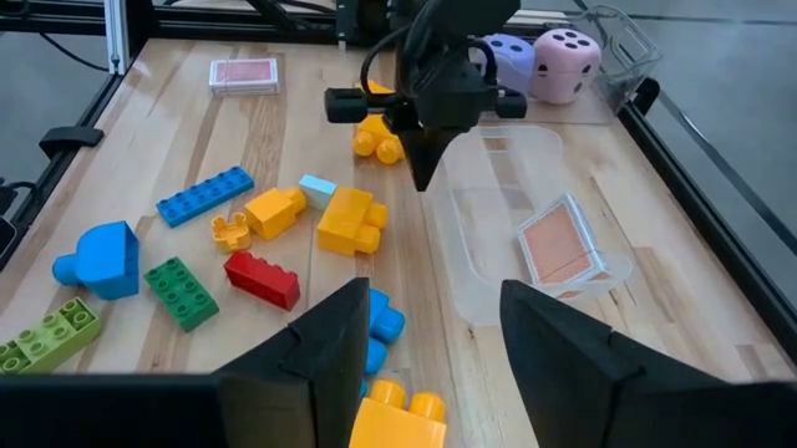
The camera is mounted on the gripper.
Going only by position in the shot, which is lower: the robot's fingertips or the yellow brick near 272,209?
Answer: The robot's fingertips
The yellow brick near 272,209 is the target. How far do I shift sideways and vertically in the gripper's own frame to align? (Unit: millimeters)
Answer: Left: 136 millimeters / down: 69 millimeters
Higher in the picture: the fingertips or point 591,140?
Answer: Point 591,140
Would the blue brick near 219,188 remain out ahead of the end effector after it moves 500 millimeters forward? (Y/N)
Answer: N
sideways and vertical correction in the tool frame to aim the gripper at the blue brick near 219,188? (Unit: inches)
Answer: Left: 8.0 inches / down: 2.3 inches
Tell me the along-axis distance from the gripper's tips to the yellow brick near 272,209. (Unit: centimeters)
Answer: 28.4 centimeters
